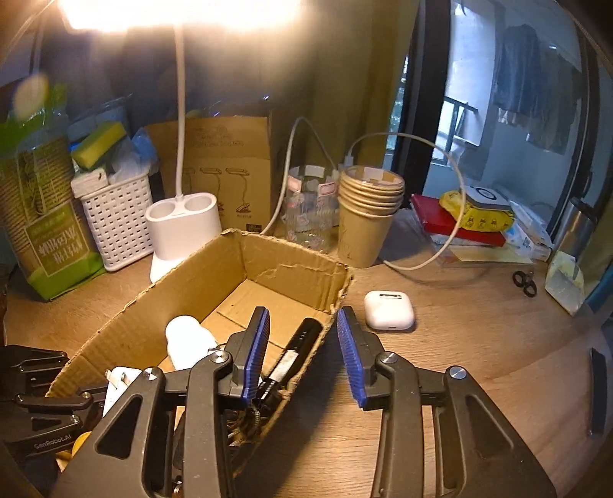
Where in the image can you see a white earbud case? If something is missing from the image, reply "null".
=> <389, 310>
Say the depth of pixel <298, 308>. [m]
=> 0.233 m
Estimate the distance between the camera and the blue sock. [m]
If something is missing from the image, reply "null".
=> null
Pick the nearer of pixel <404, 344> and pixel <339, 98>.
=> pixel <404, 344>
